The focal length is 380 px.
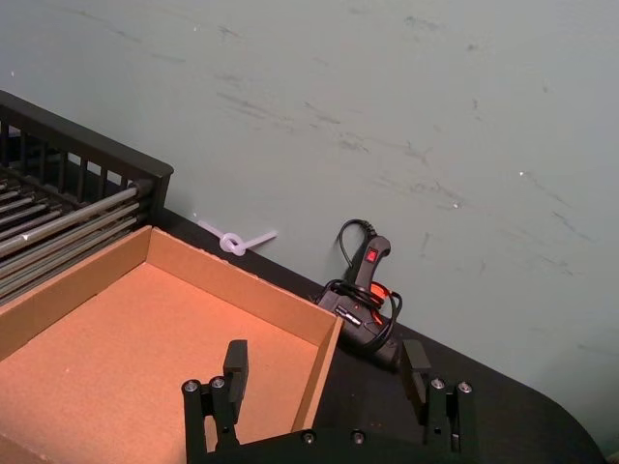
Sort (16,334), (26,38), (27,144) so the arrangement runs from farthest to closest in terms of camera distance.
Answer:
(26,38)
(27,144)
(16,334)

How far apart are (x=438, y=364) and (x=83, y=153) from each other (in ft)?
1.337

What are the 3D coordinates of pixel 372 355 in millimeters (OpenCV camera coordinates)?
(56, 108, 349)

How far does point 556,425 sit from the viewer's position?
375mm

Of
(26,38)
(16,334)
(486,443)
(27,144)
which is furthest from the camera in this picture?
(26,38)

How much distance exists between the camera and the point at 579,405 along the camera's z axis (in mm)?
398

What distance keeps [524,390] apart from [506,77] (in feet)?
1.041

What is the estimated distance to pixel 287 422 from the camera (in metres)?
0.274

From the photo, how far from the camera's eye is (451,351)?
0.418m

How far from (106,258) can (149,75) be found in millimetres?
229

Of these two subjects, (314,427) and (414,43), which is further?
(414,43)

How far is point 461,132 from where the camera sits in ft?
1.116

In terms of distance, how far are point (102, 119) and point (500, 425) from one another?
548mm

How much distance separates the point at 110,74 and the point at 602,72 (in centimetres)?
48.5

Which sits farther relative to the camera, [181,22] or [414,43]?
[181,22]

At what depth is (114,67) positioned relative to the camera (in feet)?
1.421

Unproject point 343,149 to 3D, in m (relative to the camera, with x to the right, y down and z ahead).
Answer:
(0.032, -0.088, 0.379)

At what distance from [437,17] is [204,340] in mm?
332

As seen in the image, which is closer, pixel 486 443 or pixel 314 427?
pixel 314 427

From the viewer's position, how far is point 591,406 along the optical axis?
39.4cm

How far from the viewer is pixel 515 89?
0.316 meters

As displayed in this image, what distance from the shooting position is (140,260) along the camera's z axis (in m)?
0.361

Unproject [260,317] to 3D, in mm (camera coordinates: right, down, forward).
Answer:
(-48, 75, 359)
